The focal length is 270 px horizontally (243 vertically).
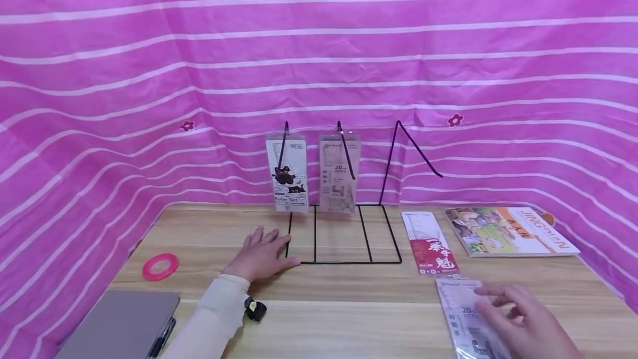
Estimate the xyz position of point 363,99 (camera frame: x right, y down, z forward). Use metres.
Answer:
(0.093, -0.183, 0.559)

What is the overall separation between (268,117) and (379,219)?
1.313ft

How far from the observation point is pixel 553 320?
1.228 feet

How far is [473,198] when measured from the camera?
748 millimetres

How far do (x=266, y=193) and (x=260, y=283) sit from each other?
9.94 inches

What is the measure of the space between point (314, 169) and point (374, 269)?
28.8cm

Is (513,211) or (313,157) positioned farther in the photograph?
(513,211)

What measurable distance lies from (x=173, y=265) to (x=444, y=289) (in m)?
0.562

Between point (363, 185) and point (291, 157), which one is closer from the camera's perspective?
point (291, 157)

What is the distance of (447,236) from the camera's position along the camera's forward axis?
639 millimetres

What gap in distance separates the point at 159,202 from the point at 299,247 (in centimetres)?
40.2

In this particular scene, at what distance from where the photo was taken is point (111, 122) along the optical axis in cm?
46.4

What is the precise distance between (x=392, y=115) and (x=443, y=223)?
0.329 m

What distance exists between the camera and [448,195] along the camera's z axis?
0.745m

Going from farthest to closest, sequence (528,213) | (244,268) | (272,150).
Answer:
1. (528,213)
2. (272,150)
3. (244,268)

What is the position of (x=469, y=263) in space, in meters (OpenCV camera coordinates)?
(0.321, 0.198, 0.577)

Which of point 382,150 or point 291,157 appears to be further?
point 382,150

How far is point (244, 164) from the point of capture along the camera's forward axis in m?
0.653

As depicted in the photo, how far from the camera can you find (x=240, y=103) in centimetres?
53.7

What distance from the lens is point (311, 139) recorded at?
609mm

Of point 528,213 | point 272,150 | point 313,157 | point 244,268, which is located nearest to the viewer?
point 244,268

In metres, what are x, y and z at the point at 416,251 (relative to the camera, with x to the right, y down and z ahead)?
(0.223, 0.181, 0.613)

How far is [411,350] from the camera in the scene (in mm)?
431
